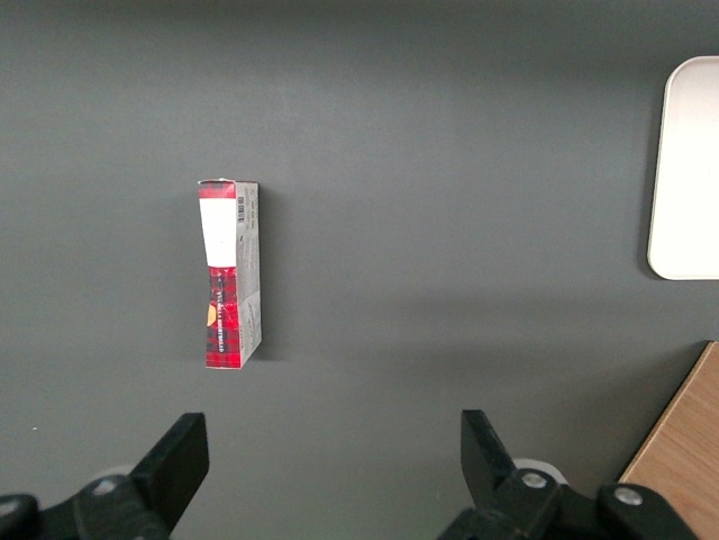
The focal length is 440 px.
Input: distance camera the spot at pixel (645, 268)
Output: 54.6 cm
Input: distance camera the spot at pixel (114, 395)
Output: 56.9 cm
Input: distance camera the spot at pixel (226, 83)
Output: 50.1 cm
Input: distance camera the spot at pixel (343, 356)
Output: 56.4 cm
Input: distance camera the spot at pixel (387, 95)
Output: 50.5 cm
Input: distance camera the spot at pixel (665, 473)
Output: 53.6 cm
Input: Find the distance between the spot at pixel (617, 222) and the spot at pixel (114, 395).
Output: 68.0 cm
